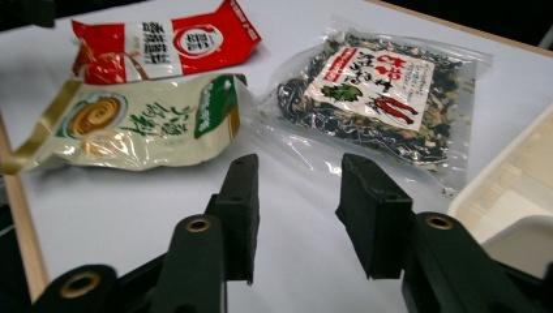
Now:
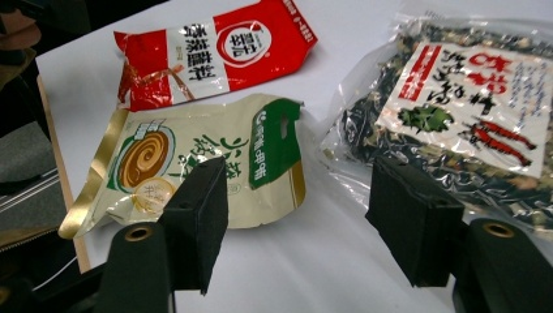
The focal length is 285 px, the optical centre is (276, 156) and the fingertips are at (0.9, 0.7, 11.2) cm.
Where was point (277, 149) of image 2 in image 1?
[219, 106]
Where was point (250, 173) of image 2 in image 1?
[195, 128]
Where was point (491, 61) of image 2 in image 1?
[391, 60]
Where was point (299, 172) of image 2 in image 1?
[236, 116]
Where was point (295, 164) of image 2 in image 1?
[233, 110]
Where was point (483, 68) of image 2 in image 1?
[386, 64]
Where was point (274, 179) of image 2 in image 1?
[215, 126]
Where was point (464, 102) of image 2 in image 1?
[371, 83]
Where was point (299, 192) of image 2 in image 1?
[234, 127]
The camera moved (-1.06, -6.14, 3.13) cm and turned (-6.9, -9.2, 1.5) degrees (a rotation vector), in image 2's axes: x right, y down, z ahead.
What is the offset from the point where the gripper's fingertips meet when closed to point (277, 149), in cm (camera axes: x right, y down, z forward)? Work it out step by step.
Match in image 1: (219, 106)
Lens distortion: small
Without the rotation = (219, 106) rotated by (6.9, 9.2, -1.5) degrees = (263, 72)
Parallax in y = 72 − 149 = -77 px
Pixels from centre = 72 − 156 = -84 px
Depth = (focal length × move down − pixels from centre × move ahead) ÷ parallax = (285 × (-6.14) − (-84) × 3.13) ÷ (-77) = (-1749.9 − (-262.92)) ÷ (-77) = -1486.98 ÷ (-77) = 19.3 cm
Right of the camera = (x − centre x) × depth ÷ focal length = (277 − 276) × 19.3 ÷ 285 = 0.1 cm
Down from the camera = (y − centre y) × depth ÷ focal length = (149 − 156) × 19.3 ÷ 285 = -0.5 cm
From the fingertips = (right, down, depth) − fingertips = (0.1, -0.5, 19.3) − (0.9, 0.7, 11.2) = (-0.8, -1.2, 8.1) cm
Between the fingers? no
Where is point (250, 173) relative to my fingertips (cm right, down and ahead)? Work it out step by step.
Match in image 1: (195, 128)
Lens distortion: small
Without the rotation = (195, 128) rotated by (6.9, 9.2, -1.5) degrees = (241, 96)
Parallax in y = 96 − 173 = -77 px
Pixels from centre = 96 − 156 = -60 px
Depth = (focal length × move down − pixels from centre × move ahead) ÷ parallax = (285 × (-6.14) − (-60) × 3.13) ÷ (-77) = (-1749.9 − (-187.8)) ÷ (-77) = -1562.1 ÷ (-77) = 20.3 cm
Right of the camera = (x − centre x) × depth ÷ focal length = (250 − 276) × 20.3 ÷ 285 = -1.9 cm
Down from the camera = (y − centre y) × depth ÷ focal length = (173 − 156) × 20.3 ÷ 285 = 1.2 cm
From the fingertips = (right, down, depth) − fingertips = (-1.9, 1.2, 20.3) − (0.9, 0.7, 11.2) = (-2.8, 0.5, 9.1) cm
Between the fingers? no
